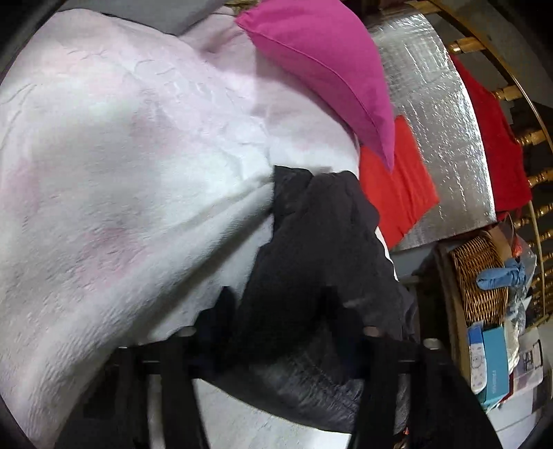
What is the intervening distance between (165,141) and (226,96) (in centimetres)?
13.8

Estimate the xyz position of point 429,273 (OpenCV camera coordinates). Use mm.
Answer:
(835, 195, 926)

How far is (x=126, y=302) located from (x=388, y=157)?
0.46 m

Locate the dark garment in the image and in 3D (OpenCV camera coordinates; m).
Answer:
(311, 269), at (0.021, 0.020, 0.128)

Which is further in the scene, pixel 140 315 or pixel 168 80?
pixel 168 80

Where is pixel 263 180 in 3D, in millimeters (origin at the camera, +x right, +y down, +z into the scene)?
(-12, -52, 191)

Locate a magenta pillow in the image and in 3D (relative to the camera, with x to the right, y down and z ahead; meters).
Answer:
(321, 62), at (0.056, -0.216, 0.191)

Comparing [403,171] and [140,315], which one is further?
[403,171]

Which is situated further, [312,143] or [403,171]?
[403,171]

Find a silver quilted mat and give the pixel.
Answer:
[446, 114]

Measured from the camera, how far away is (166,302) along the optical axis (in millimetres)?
94

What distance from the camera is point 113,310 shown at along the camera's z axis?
6.7 cm

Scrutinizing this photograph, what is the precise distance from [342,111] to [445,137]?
0.63 m

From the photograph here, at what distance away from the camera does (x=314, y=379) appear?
3.41 inches

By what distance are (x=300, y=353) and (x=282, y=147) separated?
254 millimetres

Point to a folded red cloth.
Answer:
(397, 193)

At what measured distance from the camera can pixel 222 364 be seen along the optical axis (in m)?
0.08

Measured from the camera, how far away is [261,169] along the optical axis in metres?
0.20

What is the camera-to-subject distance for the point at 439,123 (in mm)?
537

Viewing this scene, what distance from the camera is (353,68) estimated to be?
0.649ft

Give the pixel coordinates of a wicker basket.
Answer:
(479, 302)

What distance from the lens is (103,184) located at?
7.9cm
